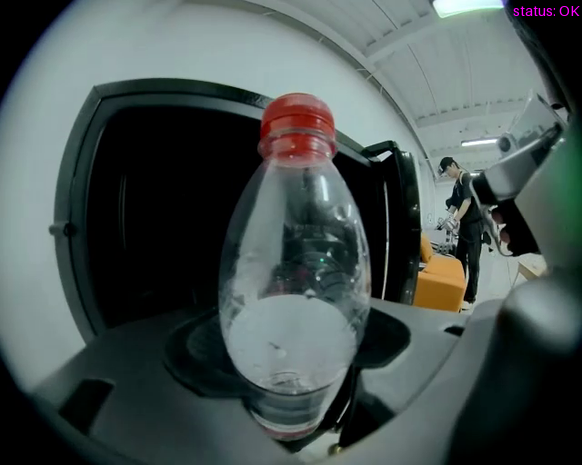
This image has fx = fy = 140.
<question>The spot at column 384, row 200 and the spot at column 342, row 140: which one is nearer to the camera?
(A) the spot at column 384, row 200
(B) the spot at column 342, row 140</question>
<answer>(B) the spot at column 342, row 140</answer>
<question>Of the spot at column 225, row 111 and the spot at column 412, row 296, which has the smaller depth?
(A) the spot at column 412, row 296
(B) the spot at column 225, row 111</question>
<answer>(B) the spot at column 225, row 111</answer>
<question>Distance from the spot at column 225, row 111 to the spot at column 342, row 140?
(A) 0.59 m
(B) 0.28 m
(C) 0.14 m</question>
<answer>(C) 0.14 m</answer>
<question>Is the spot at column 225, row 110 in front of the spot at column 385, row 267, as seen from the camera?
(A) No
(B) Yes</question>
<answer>(B) Yes</answer>
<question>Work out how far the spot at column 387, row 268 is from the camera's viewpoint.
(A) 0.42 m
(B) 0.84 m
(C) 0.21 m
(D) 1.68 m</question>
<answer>(C) 0.21 m</answer>
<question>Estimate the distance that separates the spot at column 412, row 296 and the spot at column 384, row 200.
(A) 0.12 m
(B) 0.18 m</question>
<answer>(B) 0.18 m</answer>
